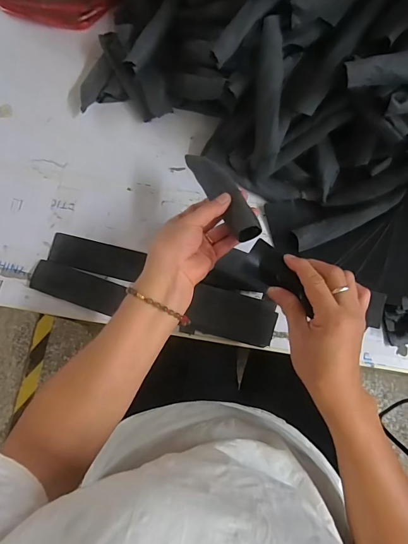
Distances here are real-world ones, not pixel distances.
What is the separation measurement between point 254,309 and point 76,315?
0.805 ft

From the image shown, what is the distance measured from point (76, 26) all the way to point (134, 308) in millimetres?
530

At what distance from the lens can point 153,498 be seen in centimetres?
23.0

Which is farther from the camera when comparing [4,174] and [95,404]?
[4,174]

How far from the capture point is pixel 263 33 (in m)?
0.404

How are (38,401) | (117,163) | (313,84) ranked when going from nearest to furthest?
(38,401) → (313,84) → (117,163)

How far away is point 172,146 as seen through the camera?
0.546m

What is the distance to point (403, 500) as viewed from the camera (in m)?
0.314

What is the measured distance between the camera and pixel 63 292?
1.626 feet

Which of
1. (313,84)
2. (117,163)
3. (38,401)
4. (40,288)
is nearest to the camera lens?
(38,401)

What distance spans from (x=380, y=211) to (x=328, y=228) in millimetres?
67

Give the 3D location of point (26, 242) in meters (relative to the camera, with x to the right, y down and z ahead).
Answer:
(-0.256, -0.042, 0.508)

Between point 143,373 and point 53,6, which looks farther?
point 53,6

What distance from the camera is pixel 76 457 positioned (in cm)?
33.1

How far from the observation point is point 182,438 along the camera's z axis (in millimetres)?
402

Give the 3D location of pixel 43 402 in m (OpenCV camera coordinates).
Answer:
(-0.152, 0.125, 0.336)

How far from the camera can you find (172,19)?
51.8 centimetres

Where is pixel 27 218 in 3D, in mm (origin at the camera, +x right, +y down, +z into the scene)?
(-260, -79, 520)

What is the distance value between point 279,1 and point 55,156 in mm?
369

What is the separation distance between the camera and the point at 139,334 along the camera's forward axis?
353 mm

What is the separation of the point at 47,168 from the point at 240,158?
0.959 ft

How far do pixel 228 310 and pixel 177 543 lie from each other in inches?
11.72

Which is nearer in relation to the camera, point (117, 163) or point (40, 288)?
point (40, 288)
